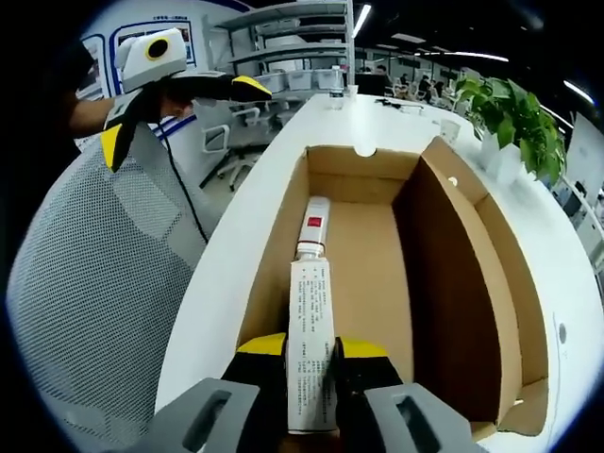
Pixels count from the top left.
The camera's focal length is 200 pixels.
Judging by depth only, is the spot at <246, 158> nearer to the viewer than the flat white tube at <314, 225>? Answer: Nope.
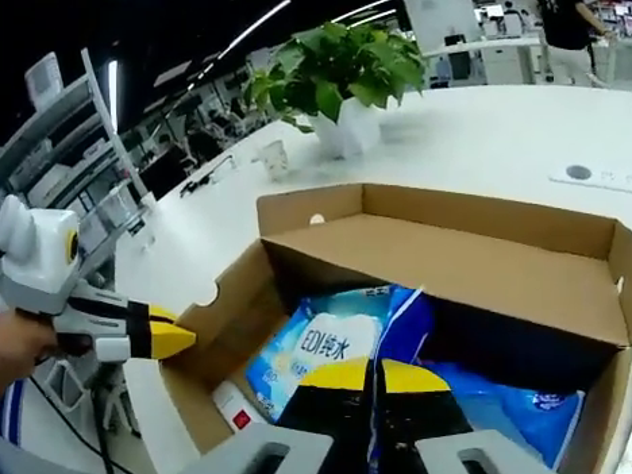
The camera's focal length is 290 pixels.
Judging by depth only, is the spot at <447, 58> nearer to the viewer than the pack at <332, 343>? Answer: Nope.
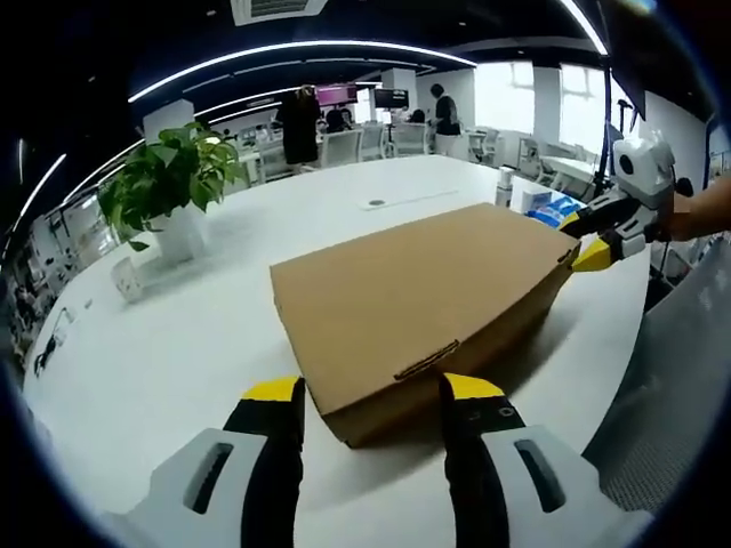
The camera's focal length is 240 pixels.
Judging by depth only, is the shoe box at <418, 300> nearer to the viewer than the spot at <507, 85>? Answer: Yep.
